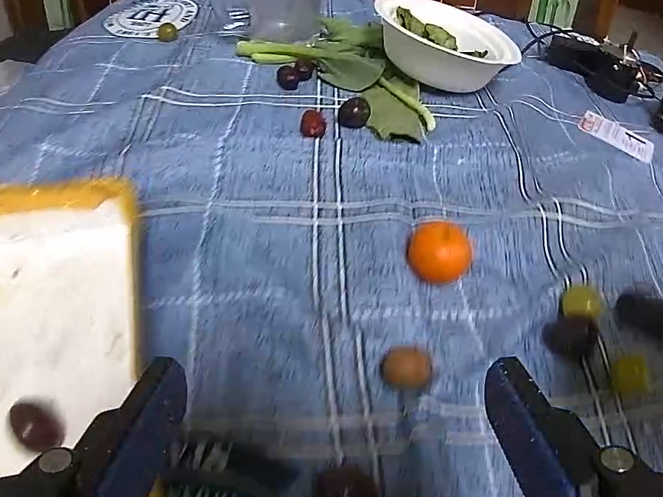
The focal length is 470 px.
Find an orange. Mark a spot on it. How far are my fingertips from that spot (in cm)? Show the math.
Where the fingertips would meet: at (335, 359), depth: about 13.1 cm
Orange: at (438, 250), depth: about 25.3 cm
Ahead = object depth - fingertip depth = 25.3 - 13.1 = 12.2 cm
Right of the fingertips: about 5.6 cm
Down from the fingertips: about -2.7 cm
Total distance = sqrt(ahead^2 + right^2 + down^2) = sqrt(12.2^2 + 5.6^2 + (-2.7)^2) = 13.7 cm
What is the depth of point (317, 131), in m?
0.355
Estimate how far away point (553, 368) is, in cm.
22.9
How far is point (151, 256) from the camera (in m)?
0.263
